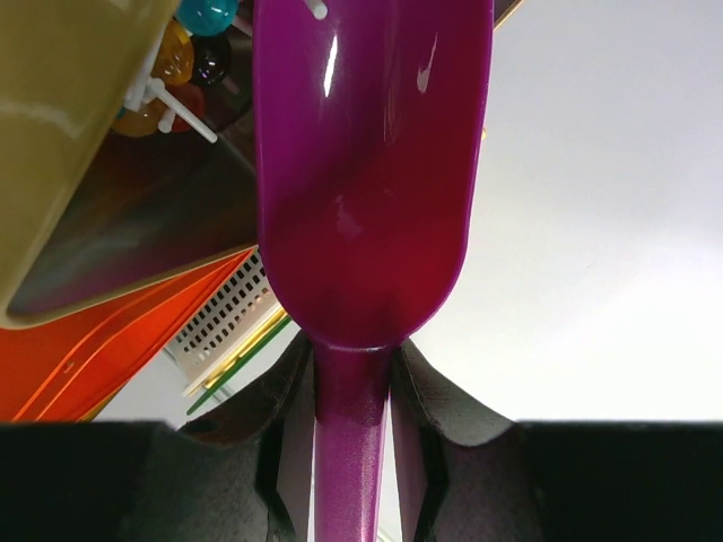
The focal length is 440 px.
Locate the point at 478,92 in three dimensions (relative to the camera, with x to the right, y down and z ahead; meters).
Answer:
(0.029, -0.044, 0.108)

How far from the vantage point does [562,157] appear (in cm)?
49.7

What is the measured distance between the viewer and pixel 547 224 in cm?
53.7

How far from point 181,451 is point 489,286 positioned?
59.3 centimetres

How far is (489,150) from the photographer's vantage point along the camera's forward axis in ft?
1.701

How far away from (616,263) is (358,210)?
51.3 cm

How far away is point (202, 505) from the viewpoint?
0.044 metres

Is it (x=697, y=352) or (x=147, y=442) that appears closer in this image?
(x=147, y=442)

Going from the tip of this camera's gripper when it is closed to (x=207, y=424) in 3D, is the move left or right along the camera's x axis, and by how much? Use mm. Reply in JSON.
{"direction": "left", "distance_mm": 23}

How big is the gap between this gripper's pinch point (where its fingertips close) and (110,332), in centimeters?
11.8

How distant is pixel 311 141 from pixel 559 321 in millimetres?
560

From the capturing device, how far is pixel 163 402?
0.802m

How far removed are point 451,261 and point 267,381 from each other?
5.8 cm

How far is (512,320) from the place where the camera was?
2.010ft

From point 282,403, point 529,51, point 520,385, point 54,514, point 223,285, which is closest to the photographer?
point 54,514

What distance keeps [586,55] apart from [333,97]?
0.443 meters

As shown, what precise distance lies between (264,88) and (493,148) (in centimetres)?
45.7

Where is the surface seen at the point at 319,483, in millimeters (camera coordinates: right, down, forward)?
(-13, 66, 137)

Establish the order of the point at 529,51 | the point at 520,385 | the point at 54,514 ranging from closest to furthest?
the point at 54,514 → the point at 529,51 → the point at 520,385

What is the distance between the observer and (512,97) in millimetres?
484

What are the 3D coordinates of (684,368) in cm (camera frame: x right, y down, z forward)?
(41.6, 12.4, 56.0)

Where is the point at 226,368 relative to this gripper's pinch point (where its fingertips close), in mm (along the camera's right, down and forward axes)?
(-133, 77, 297)

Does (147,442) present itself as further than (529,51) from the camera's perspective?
No

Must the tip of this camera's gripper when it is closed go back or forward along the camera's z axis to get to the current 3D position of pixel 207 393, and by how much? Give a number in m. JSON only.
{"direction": "forward", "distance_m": 0.303}

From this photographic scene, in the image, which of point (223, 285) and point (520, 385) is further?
point (520, 385)

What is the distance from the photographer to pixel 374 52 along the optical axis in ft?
0.357

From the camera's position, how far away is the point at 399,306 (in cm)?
12.1
